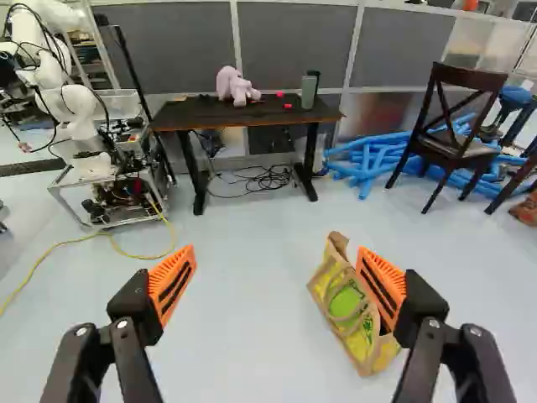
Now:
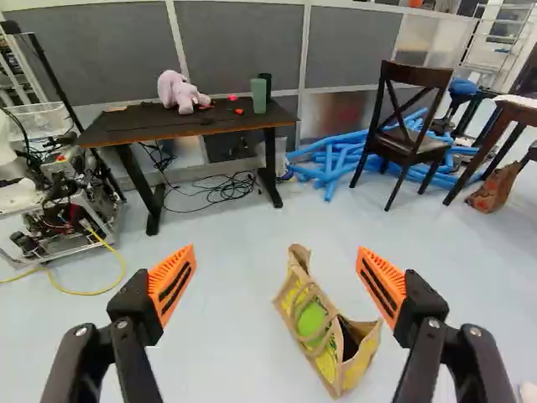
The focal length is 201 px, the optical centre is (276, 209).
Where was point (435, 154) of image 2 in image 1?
[481, 160]
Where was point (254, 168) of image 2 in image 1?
[291, 162]
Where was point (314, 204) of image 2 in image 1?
[348, 201]
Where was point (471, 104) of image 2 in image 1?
[523, 113]
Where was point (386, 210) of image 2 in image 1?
[423, 213]
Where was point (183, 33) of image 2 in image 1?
[242, 32]
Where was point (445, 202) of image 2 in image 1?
[486, 211]
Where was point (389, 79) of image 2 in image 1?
[440, 80]
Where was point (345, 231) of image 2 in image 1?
[378, 229]
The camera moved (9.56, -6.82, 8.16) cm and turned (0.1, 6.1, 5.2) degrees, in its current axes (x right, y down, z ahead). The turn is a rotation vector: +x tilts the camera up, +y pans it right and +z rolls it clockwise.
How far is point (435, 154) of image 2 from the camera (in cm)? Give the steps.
Same point in image 1: (481, 160)
Lens distortion: small
Corrected for the turn = (481, 160) rotated by (-0.1, -6.1, -5.2) degrees = (437, 149)
Parallax in y = 149 - 154 = -5 px, too small to triangulate
Depth ≈ 138.4 cm
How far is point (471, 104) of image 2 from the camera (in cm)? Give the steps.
Same point in image 1: (523, 113)
Lens distortion: too large to triangulate
Depth ≈ 215.5 cm
